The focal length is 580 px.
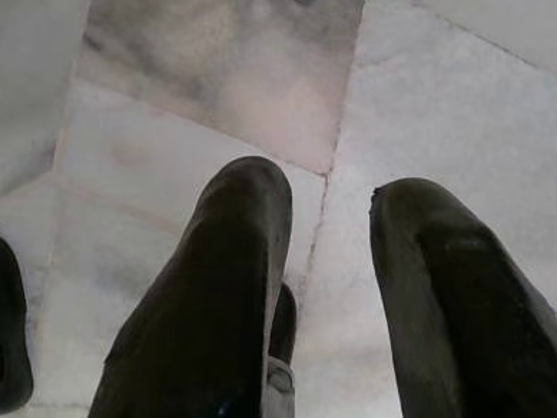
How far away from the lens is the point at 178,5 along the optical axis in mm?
652

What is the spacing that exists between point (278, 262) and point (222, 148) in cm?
57.3

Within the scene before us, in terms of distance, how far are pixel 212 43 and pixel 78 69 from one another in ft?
0.52

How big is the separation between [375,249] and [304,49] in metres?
0.58

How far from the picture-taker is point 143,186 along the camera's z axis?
65.2cm

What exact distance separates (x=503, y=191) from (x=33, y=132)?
535 millimetres

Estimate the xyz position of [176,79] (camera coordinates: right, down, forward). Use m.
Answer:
(-0.117, -0.148, 0.651)

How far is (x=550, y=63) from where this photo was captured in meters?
0.65

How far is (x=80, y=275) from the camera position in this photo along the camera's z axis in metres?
0.66

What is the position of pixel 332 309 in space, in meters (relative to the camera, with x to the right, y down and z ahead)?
(0.059, 0.110, 0.647)

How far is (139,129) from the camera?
2.140 ft

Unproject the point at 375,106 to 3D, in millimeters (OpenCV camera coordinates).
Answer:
(109, -116, 647)

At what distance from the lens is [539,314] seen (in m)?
0.07

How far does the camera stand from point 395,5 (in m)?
0.65

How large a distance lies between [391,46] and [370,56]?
2.7 centimetres

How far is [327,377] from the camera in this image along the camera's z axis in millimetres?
648

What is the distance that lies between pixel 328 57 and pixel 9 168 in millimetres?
384

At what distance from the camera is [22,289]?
65.8 cm
